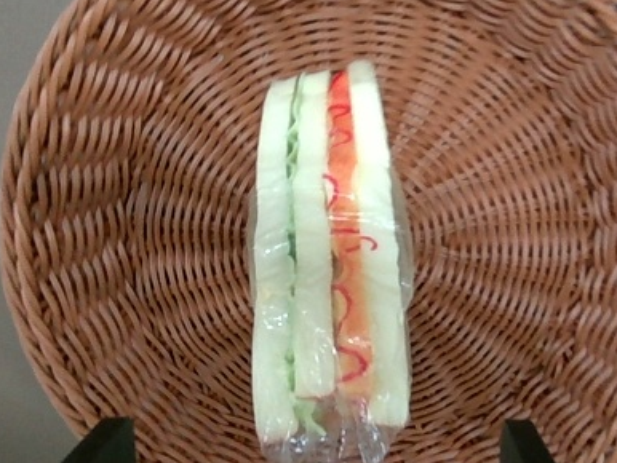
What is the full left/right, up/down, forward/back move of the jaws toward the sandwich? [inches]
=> 0.0 in right; 1.4 in up; 1.9 in forward.
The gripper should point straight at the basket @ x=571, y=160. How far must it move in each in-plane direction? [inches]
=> 4.2 in right; 2.5 in up.
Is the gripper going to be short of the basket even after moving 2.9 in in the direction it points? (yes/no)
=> Yes.
